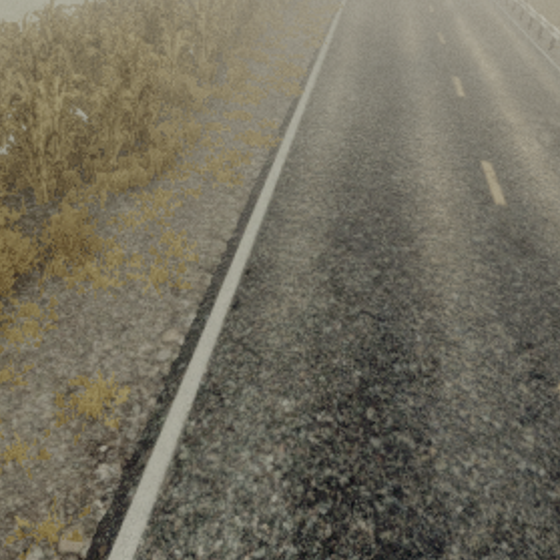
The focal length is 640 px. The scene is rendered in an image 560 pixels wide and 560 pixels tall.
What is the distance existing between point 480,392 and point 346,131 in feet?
22.6

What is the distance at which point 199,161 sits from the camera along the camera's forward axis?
10.7m

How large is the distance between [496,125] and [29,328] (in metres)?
10.6

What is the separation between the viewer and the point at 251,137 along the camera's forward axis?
1169cm

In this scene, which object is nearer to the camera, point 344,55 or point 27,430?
point 27,430

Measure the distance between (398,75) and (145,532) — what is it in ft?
44.6

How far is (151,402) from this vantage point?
6.25 meters

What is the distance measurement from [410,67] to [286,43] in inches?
157

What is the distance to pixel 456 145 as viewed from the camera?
478 inches

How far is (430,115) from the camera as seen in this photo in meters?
13.5

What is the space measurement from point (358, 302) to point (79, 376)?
3150mm

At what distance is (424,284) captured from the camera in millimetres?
8042

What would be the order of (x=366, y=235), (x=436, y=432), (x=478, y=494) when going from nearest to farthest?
1. (x=478, y=494)
2. (x=436, y=432)
3. (x=366, y=235)

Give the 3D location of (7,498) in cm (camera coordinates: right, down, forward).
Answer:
(-210, 161, 533)

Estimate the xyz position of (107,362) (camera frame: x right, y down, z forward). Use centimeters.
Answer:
(-172, 75, 664)

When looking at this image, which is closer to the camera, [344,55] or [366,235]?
[366,235]

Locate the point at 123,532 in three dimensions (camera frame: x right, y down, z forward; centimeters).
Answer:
(-113, 175, 507)

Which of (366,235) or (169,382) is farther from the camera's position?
(366,235)

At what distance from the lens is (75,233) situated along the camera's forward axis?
7731 millimetres

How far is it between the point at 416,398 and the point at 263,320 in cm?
178

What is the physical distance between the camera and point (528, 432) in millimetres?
6243

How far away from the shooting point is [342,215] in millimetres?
9313

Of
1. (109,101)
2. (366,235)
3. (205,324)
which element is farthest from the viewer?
(109,101)
